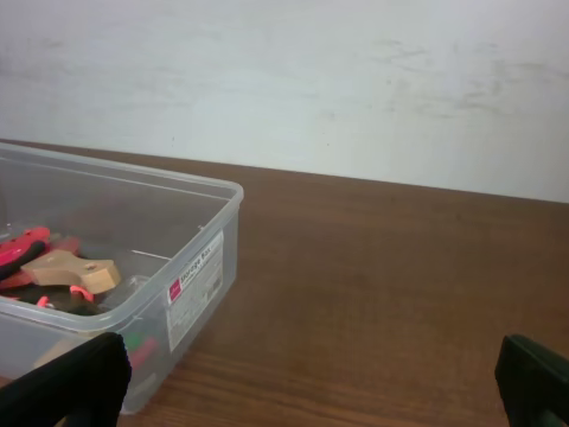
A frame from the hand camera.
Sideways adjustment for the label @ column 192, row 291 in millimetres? Something like 90 millimetres left.
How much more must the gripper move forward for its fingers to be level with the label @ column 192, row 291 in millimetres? 165 millimetres in the pointing direction.
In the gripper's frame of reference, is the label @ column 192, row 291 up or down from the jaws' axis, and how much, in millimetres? The gripper should go 102 millimetres down.
